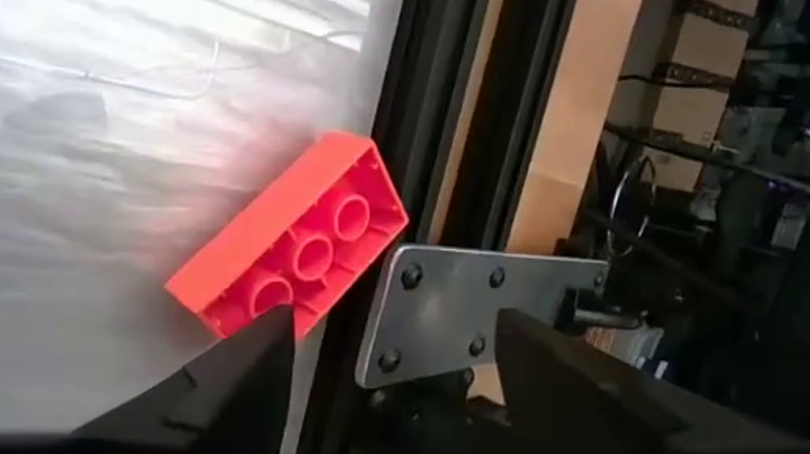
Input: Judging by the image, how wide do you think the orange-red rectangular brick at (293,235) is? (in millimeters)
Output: around 39mm
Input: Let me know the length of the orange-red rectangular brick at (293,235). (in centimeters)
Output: around 6.7cm
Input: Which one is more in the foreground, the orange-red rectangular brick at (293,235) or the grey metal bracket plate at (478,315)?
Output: the orange-red rectangular brick
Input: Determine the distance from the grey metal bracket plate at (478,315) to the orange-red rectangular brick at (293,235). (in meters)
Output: around 0.107m
